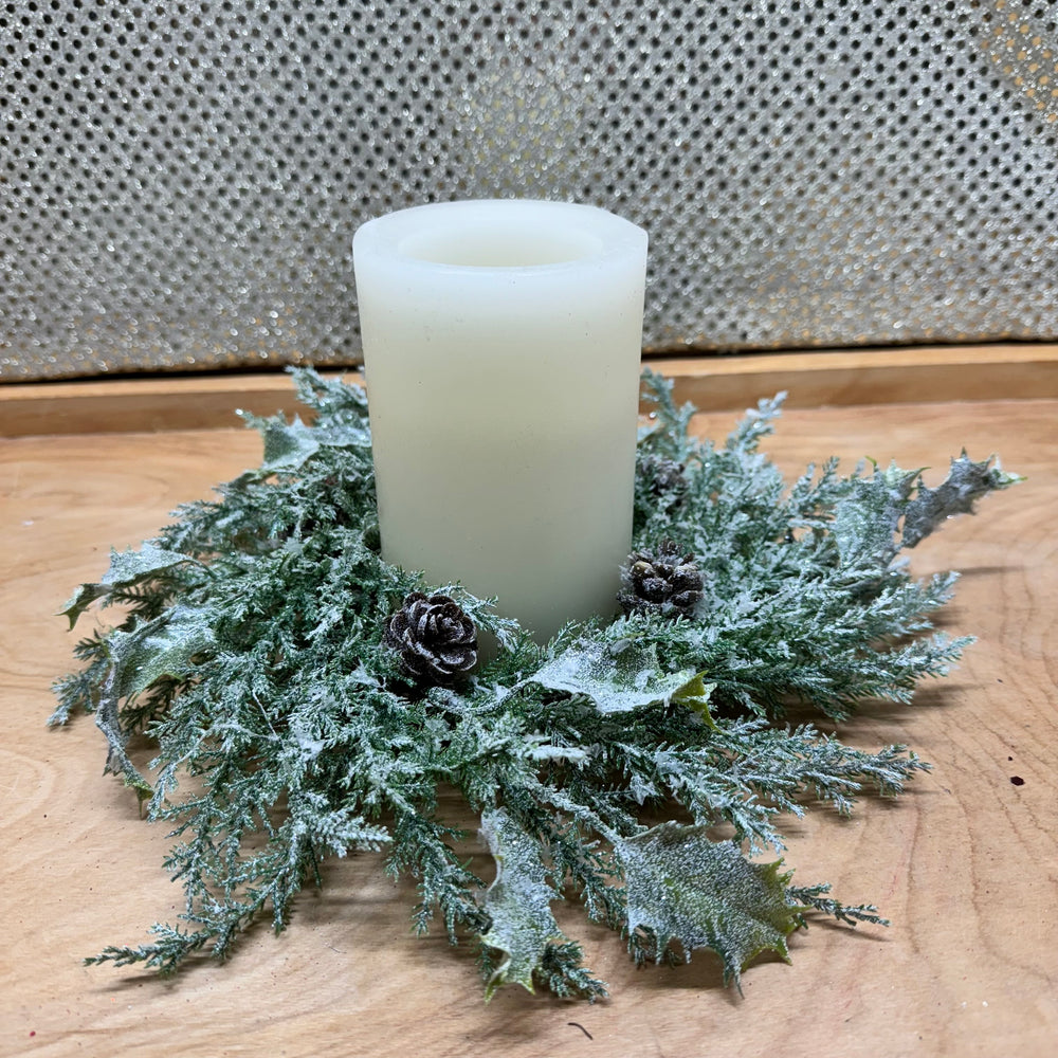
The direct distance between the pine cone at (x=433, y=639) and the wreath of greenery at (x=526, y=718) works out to 3.4cm.
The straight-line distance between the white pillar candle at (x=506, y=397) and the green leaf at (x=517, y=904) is 13.4cm.
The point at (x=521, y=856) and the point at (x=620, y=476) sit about 12.5cm from each other.
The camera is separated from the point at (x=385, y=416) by 45.4cm.
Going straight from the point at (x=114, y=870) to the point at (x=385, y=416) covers 14.2cm.
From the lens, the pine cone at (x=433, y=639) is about 43.8cm away.
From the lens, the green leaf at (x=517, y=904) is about 38.0cm away.
